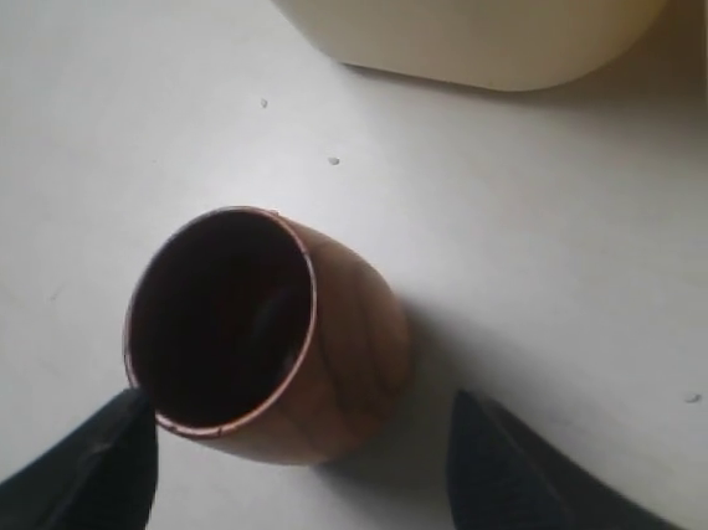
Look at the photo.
Figure out the distance from the fingertips to the wooden cup. The straight-line distance between the gripper tips and the wooden cup is 11.6 cm.
